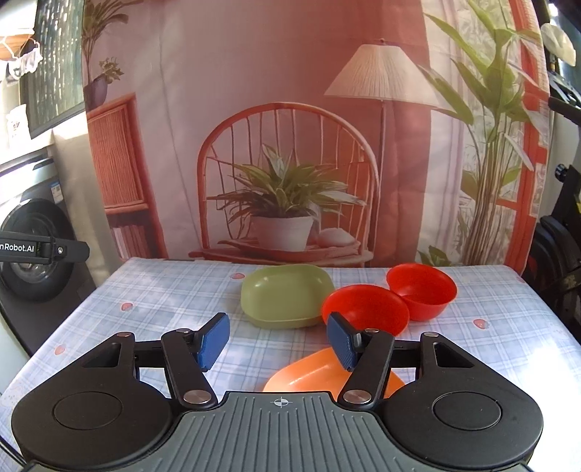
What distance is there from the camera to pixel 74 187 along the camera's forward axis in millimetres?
1132

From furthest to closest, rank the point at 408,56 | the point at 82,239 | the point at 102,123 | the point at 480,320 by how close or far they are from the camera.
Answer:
the point at 82,239 > the point at 102,123 > the point at 408,56 > the point at 480,320

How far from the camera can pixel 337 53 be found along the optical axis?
0.41m

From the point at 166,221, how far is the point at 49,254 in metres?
0.53

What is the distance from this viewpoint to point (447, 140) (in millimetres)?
459

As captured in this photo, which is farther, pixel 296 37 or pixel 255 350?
pixel 296 37

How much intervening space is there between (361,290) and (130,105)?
636mm

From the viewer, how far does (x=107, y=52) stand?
1.445 feet

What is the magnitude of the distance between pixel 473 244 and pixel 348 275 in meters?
0.37

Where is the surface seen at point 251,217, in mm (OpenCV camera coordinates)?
(-59, -84, 621)

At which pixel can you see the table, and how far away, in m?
[163,290], 0.494 m

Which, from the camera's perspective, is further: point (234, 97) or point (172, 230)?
point (172, 230)

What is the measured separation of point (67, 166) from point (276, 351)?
1458 millimetres

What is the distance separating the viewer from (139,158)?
1.905ft

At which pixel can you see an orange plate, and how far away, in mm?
(312, 370), 299 mm

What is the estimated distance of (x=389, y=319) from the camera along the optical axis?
348 millimetres

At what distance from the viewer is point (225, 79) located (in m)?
0.47

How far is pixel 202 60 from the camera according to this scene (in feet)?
1.48

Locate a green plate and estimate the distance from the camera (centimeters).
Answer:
(287,296), 44.9 centimeters

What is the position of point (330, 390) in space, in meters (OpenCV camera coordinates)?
(0.060, 0.155, 0.283)
